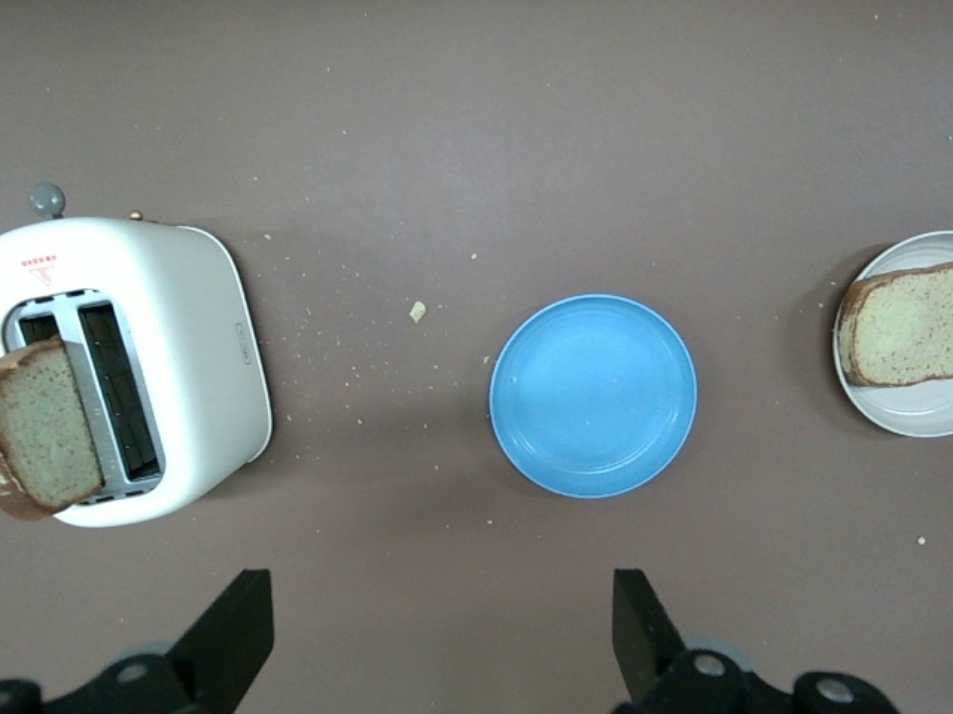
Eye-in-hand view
9 centimetres wide hole, the blue plate located at (x=593, y=387) pass or not
Answer:
No
distance from camera to the toaster located at (x=140, y=296)? Use cm.
Answer:
39.3 centimetres
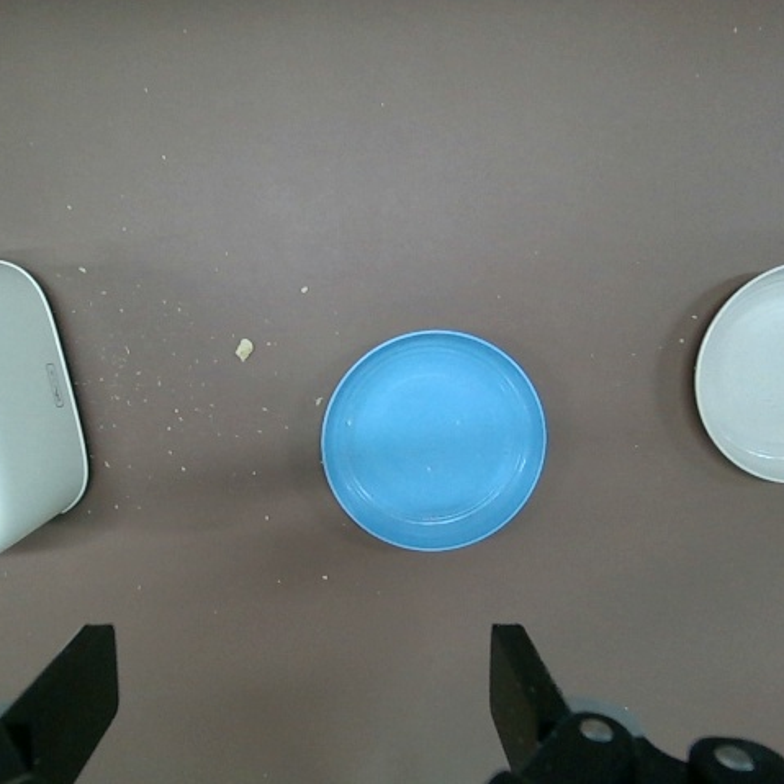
distance from camera to the blue plate located at (x=432, y=428)? Use cm.
Answer:
57.4 centimetres
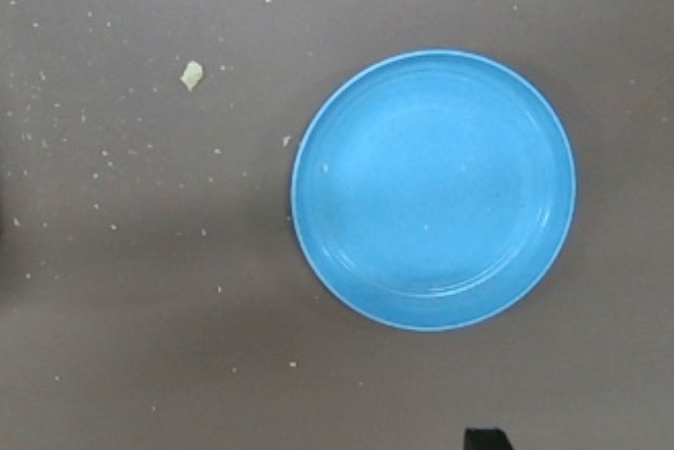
distance from camera to the blue plate located at (x=431, y=197)? Use cm.
Answer:
56.7 centimetres
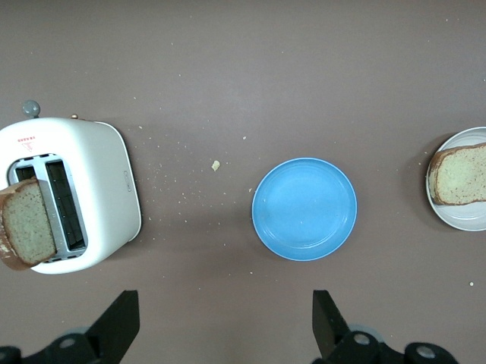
distance from camera to the blue plate located at (x=304, y=210)? Use cm.
Answer:
57.0 centimetres
